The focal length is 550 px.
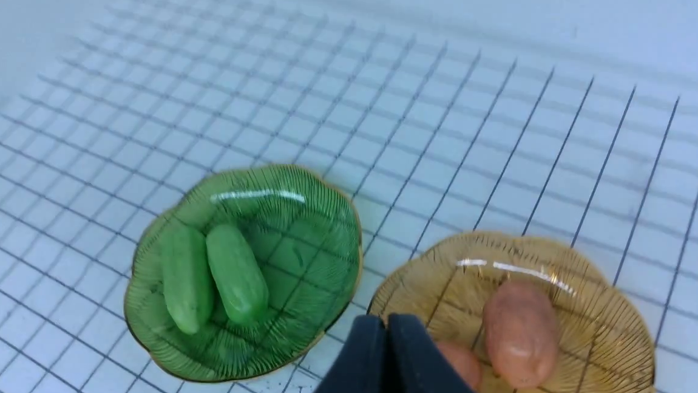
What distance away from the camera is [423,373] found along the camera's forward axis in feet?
0.288

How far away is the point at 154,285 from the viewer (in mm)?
586

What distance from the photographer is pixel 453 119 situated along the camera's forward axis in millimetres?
666

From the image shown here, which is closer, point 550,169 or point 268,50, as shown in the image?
point 550,169

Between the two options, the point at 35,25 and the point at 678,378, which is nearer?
the point at 678,378

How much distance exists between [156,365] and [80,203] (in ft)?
0.860

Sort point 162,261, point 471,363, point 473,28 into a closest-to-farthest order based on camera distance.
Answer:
point 471,363 → point 162,261 → point 473,28

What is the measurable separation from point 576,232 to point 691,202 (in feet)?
0.388

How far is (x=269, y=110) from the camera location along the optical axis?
73.5 centimetres

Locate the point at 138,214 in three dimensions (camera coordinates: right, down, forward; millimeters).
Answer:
(-255, 22, 678)

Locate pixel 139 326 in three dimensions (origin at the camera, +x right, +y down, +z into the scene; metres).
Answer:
(-0.207, 0.129, 0.552)

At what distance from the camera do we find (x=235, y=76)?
2.581ft

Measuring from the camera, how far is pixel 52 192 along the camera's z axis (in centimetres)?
72.8

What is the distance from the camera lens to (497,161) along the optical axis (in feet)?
2.031

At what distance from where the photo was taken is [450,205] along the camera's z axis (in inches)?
23.57

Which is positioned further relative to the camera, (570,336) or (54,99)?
(54,99)

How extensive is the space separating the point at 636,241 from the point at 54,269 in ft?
2.093

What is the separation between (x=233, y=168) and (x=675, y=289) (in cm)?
50.0

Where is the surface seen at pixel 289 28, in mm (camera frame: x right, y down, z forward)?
(-88, -247, 824)

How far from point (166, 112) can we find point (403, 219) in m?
0.383

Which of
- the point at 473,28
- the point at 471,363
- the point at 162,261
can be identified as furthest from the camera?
the point at 473,28

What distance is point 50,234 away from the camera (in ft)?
2.253

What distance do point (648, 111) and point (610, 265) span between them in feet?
0.674
